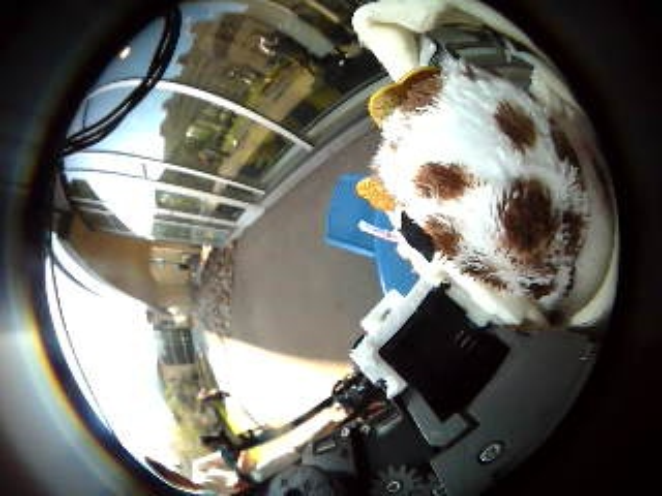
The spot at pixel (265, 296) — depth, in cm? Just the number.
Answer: 231
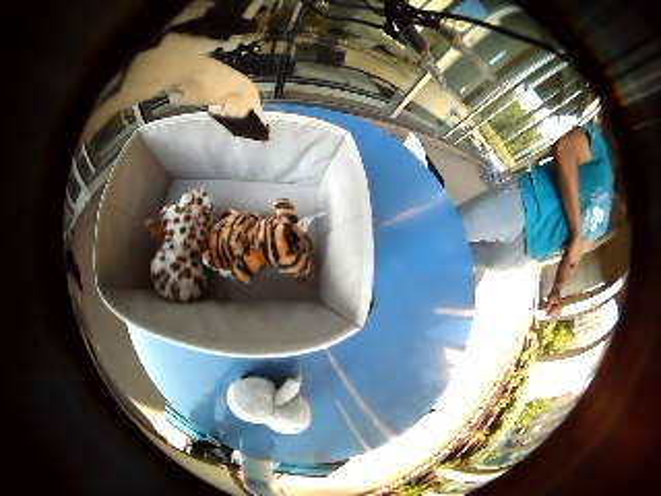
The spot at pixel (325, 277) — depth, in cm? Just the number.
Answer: 22
